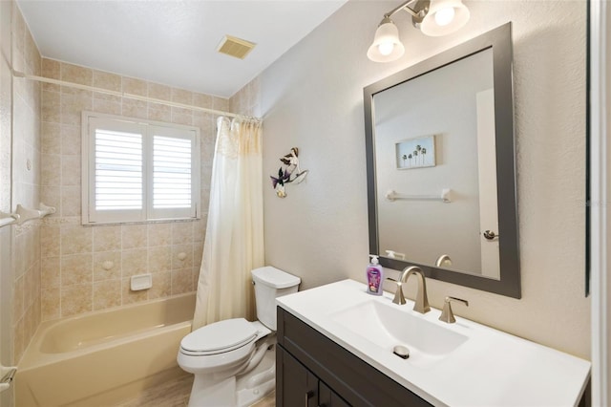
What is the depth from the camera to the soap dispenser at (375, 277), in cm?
126.5
